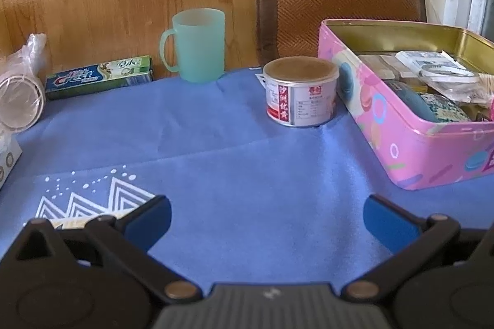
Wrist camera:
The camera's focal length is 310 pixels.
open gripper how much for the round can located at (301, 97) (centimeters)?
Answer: Just about 8.1 centimeters.
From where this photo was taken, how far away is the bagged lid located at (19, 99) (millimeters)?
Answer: It's about 346 millimeters away.
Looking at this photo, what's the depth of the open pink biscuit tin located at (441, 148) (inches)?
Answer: 9.0 inches or so.
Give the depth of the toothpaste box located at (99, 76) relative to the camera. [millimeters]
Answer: I'd estimate 453 millimeters.
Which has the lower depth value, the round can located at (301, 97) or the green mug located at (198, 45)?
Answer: The round can is nearer the lens.
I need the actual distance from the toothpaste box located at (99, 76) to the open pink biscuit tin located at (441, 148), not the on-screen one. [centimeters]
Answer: Looks like 49.7 centimeters.
